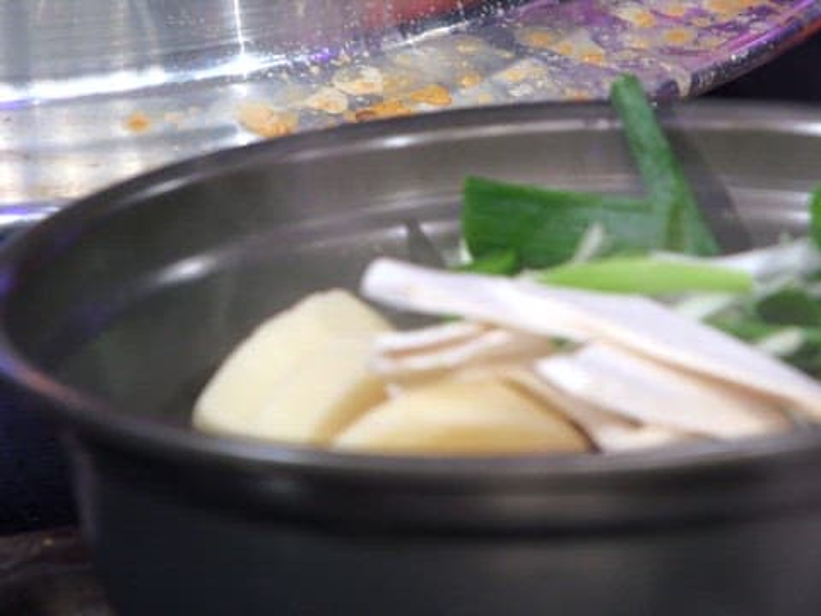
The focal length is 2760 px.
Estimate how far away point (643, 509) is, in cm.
42.0
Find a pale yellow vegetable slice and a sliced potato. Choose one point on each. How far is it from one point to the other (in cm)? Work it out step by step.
Pale yellow vegetable slice: at (608, 327), depth ≈ 46.6 cm
Sliced potato: at (460, 425), depth ≈ 45.3 cm
Gap across the image ≈ 2.9 cm
Depth gap = 46.6 - 45.3 = 1.3 cm
Straight-line distance = √(gap across the image² + depth gap²) = √(2.9² + 1.3²) = 3.2 cm
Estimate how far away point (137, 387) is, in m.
0.52
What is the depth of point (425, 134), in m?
0.55
